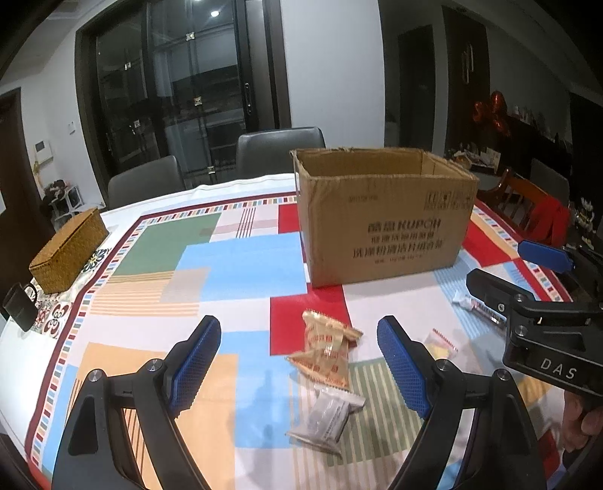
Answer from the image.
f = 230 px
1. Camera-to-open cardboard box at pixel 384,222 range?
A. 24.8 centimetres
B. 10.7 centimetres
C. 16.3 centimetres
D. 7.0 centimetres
A
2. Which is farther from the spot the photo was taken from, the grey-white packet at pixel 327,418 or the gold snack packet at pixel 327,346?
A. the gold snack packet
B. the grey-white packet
A
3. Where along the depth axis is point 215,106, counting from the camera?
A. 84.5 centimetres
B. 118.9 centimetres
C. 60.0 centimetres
B
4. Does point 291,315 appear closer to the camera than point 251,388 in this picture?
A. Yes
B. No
B
